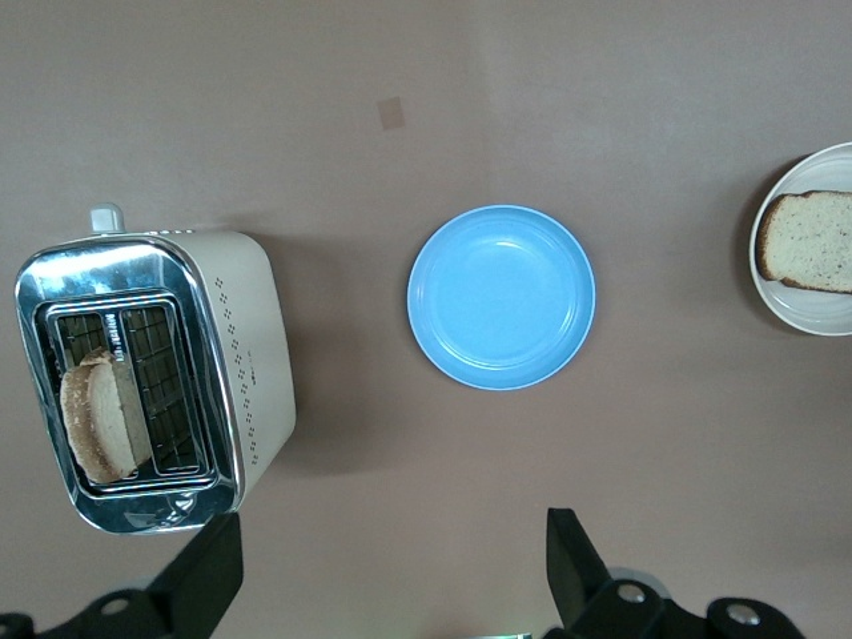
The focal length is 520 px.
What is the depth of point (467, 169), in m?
0.544
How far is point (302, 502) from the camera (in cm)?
62.5
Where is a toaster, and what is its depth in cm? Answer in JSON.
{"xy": [181, 306], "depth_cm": 39.5}
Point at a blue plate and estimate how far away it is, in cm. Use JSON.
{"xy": [501, 285], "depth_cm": 55.7}
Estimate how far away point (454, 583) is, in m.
0.642
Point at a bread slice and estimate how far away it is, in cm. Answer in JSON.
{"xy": [806, 229], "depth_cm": 52.9}
